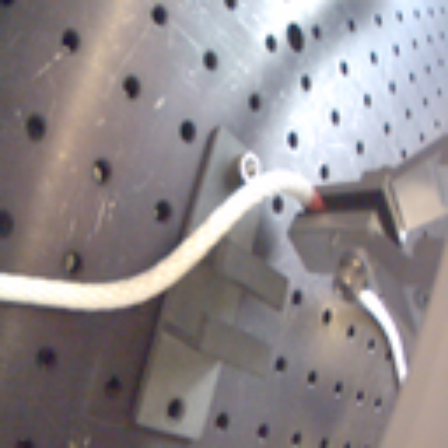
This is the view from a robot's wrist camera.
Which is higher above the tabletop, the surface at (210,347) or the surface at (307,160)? surface at (210,347)
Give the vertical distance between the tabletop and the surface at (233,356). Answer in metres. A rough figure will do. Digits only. 0.03
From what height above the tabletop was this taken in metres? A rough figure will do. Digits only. 0.12
